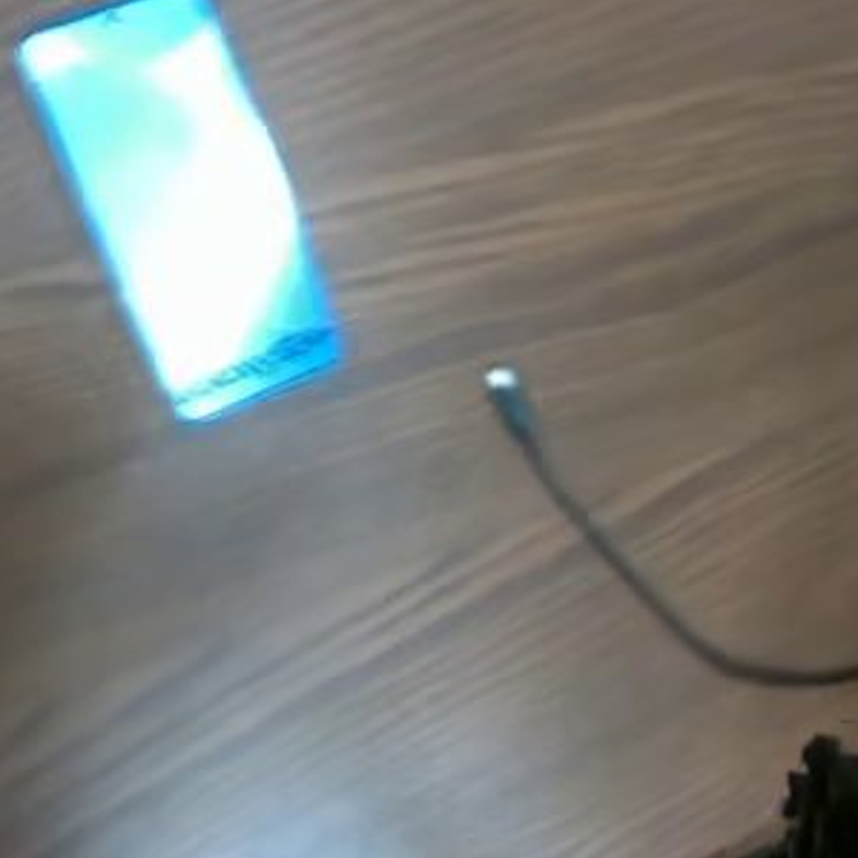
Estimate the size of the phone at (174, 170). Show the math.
Real span ≈ 15.6 cm
Endpoints: (103, 9), (273, 392)
Span in pixels = √((273 − 103)² + (392 − 9)²) = 419 px
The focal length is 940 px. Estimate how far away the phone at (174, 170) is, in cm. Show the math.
Depth = focal length × real span / span in pixels = 940 × 15.6 / 419 = 35.0 cm
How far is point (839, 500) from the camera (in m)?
0.46
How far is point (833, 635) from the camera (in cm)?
46.8
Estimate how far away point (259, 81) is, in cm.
36.9
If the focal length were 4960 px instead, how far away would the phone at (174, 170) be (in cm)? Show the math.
Depth = focal length × real span / span in pixels = 4960 × 15.6 / 419 = 184.7 cm
